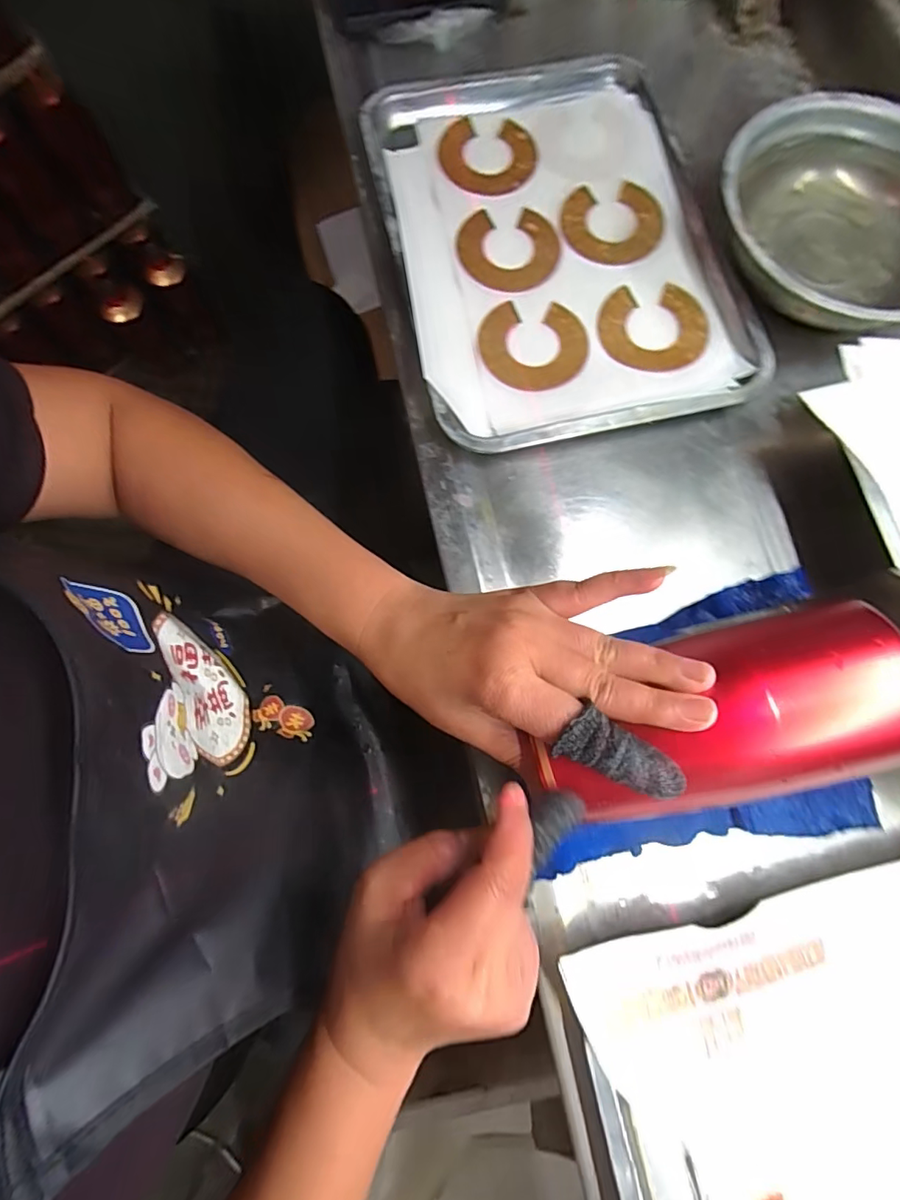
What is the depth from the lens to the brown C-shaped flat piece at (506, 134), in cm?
45.9
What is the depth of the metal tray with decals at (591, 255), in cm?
41.4
